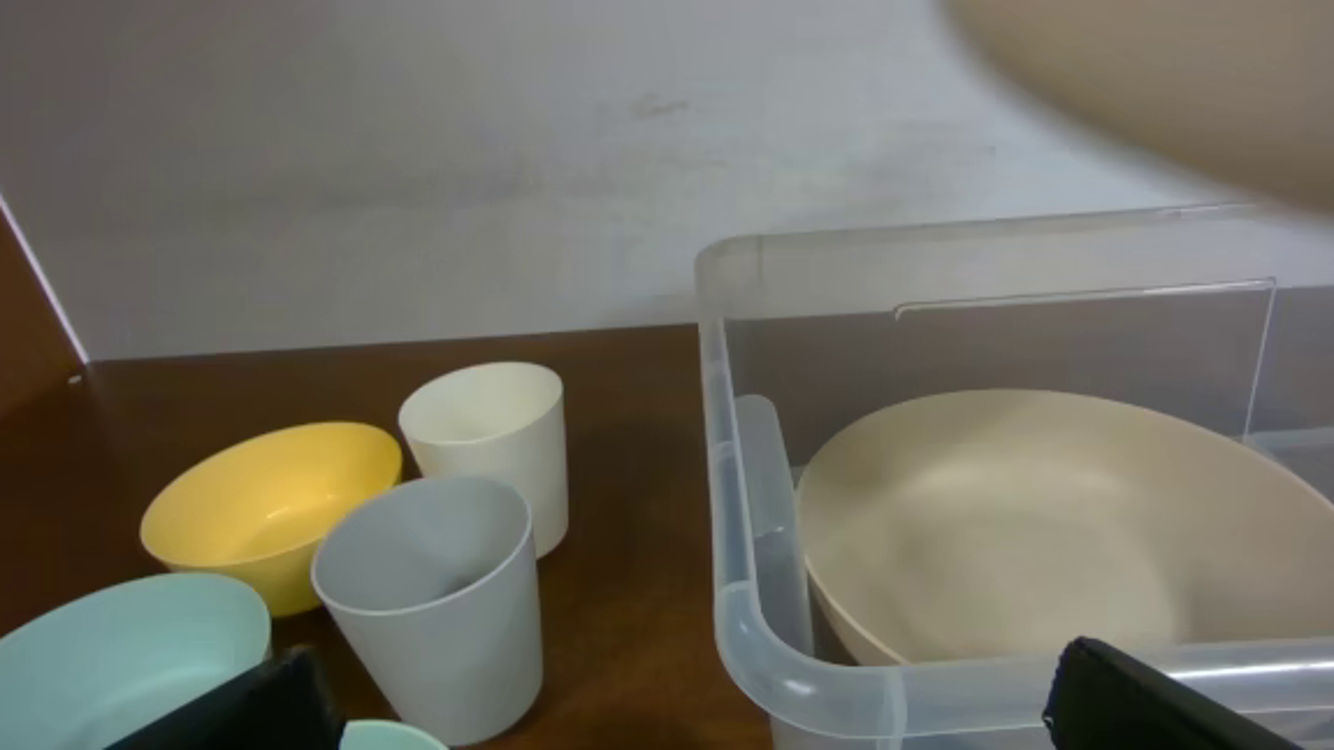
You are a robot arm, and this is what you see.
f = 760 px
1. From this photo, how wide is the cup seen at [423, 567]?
around 6.7 cm
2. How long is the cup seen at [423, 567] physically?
around 9.9 cm
